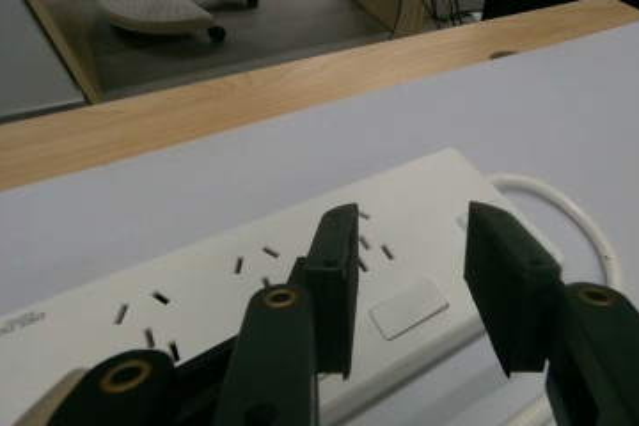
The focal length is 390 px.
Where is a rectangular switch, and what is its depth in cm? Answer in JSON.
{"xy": [409, 309], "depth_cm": 14.9}
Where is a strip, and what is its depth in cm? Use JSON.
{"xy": [192, 293], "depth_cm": 14.8}
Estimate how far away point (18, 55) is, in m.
1.024
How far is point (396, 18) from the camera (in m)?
1.644
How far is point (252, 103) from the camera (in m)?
0.303
